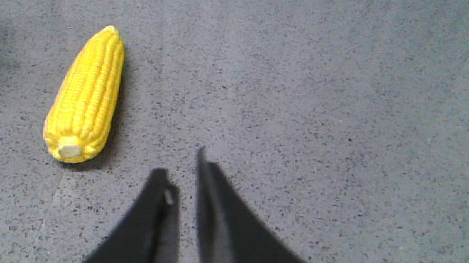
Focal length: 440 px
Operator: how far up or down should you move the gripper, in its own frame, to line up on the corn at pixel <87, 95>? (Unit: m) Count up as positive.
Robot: -0.066
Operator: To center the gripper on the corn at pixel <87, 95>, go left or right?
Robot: left
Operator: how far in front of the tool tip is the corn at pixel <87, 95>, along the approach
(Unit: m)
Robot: 0.228
